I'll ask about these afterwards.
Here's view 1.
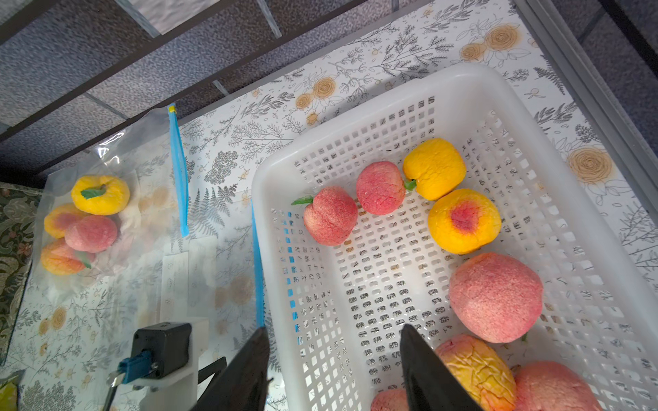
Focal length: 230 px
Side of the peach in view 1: right.
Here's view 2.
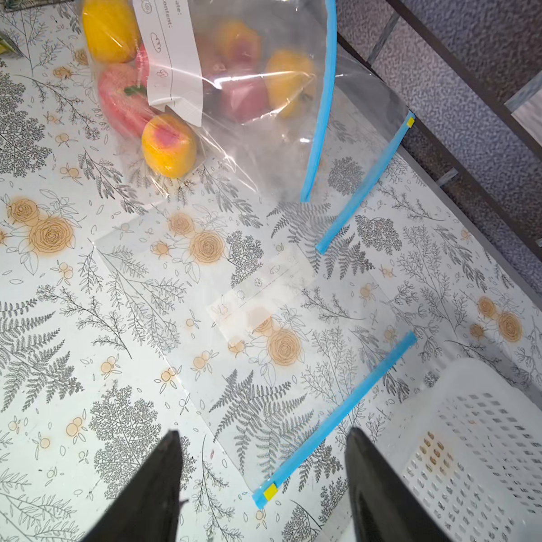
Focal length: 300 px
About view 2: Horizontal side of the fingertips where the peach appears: left
